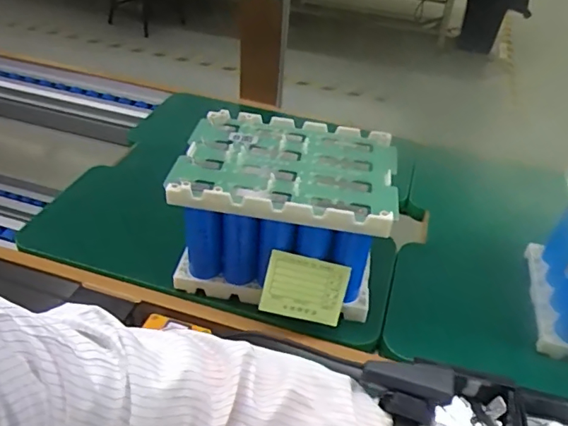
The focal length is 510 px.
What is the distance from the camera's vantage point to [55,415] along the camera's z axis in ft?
0.885

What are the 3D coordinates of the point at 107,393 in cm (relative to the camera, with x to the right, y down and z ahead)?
(-10.1, 10.4, 29.4)

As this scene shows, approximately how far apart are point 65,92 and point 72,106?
31mm

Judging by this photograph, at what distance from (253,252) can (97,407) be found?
1.023 feet

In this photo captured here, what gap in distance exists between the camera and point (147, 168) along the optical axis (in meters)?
0.903

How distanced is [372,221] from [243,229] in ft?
0.462

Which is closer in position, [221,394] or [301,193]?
[221,394]

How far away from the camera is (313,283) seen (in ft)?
1.867

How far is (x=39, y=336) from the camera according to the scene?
276mm

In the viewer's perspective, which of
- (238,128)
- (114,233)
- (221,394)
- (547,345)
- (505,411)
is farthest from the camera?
(114,233)

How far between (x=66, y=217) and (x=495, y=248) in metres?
0.714

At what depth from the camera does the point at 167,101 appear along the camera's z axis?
105.7 cm

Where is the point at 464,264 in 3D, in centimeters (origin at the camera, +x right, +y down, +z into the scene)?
(25.8, 7.4, 73.2)

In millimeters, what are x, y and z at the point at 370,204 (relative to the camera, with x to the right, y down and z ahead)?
(93, -9, 550)

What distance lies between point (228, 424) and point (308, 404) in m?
0.060

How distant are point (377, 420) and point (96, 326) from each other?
0.214 meters

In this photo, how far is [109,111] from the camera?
3.560 ft

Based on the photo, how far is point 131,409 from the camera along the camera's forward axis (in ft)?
0.979

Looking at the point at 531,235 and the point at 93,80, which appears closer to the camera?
the point at 531,235

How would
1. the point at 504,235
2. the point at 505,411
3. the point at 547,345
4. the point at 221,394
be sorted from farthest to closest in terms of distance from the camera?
the point at 504,235 > the point at 547,345 > the point at 505,411 > the point at 221,394

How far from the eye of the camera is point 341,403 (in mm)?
371

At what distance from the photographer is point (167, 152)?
898mm
